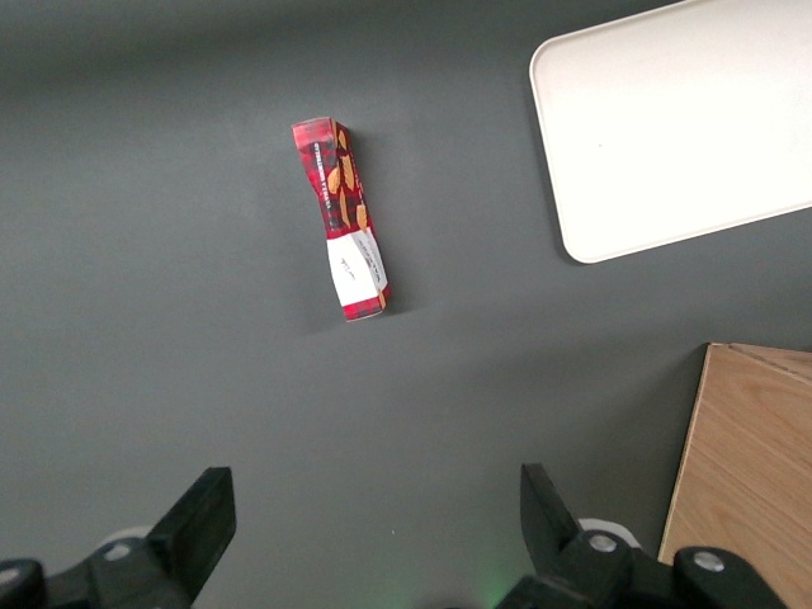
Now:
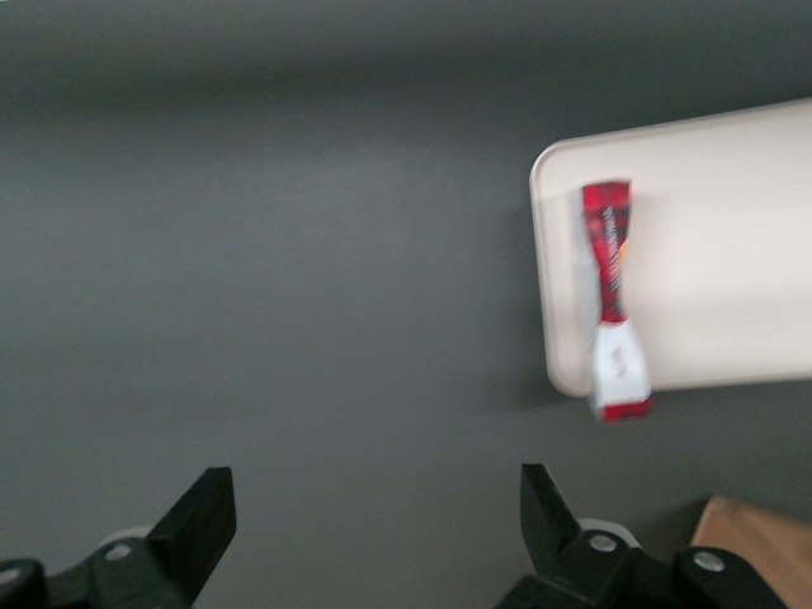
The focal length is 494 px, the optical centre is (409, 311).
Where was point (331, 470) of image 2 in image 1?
[376, 377]
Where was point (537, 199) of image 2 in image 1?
[537, 94]
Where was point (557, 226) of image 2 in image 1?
[555, 117]
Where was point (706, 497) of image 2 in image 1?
[703, 345]
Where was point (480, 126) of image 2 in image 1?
[476, 33]
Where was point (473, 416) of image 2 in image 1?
[500, 303]
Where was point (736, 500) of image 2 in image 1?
[727, 338]
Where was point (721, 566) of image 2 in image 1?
on the gripper
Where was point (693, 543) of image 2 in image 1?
[697, 382]
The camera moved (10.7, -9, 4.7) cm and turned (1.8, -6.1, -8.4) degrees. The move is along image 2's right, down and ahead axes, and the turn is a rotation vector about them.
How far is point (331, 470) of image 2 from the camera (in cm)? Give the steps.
Same point in image 1: (376, 377)
Lens distortion: small
Corrected for the turn = (376, 377) rotated by (-1.8, 6.1, 8.4) degrees = (418, 391)
Shift in x = 418 − 331 = 87 px
Pixels from centre = 418 − 409 = 9 px
Depth = (focal length × move right − pixels from centre × move ahead) ÷ shift = (494 × 10.7 − 9 × 4.7) ÷ 87 = (5285.8 − 42.3) ÷ 87 = 5243.5 ÷ 87 = 60.3 cm
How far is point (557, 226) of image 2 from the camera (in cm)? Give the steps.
Same point in image 1: (555, 117)
Lens distortion: small
Corrected for the turn = (555, 117) rotated by (-1.8, 6.1, 8.4) degrees = (639, 155)
Shift in x = 639 − 557 = 82 px
Pixels from centre = 639 − 409 = 230 px
Depth = (focal length × move right − pixels from centre × move ahead) ÷ shift = (494 × 10.7 − 230 × 4.7) ÷ 82 = (5285.8 − 1081) ÷ 82 = 4204.8 ÷ 82 = 51.3 cm
